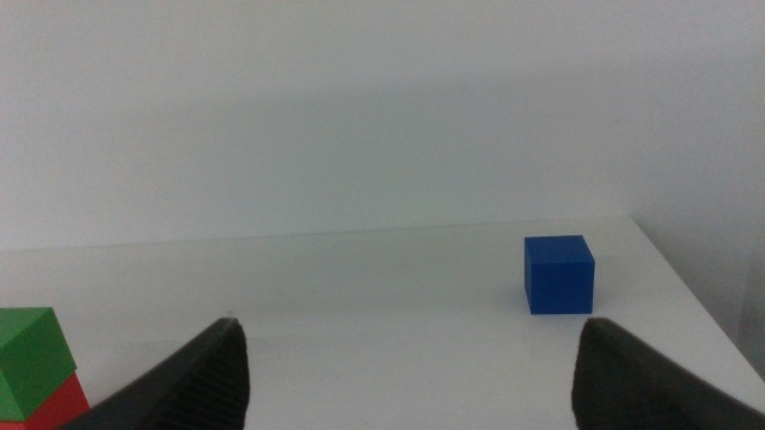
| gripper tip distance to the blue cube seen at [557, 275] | 35.6 cm |
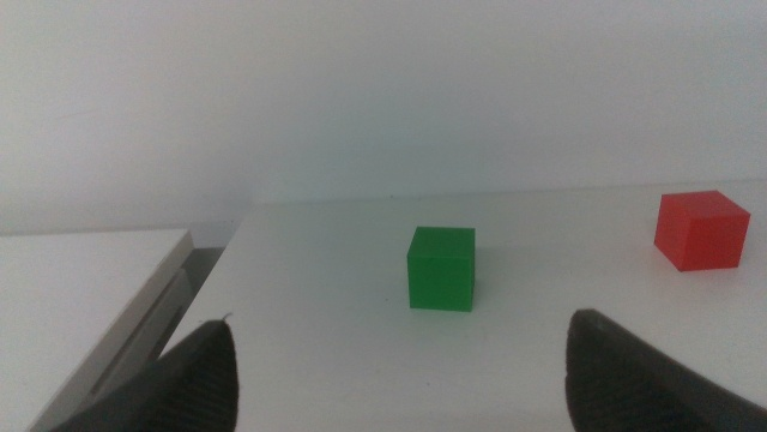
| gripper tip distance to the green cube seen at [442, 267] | 31.3 cm |
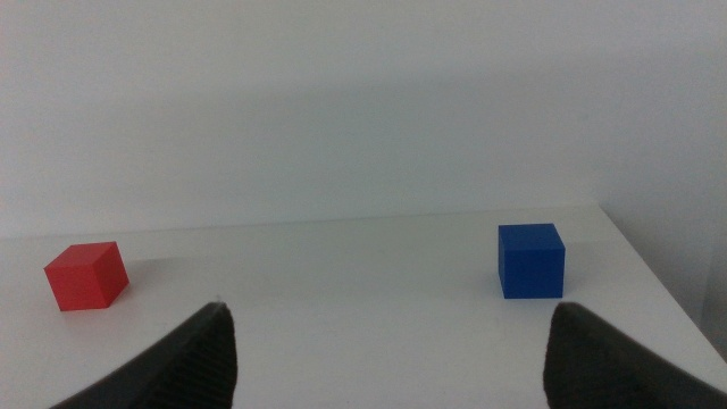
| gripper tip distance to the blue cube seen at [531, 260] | 35.6 cm |
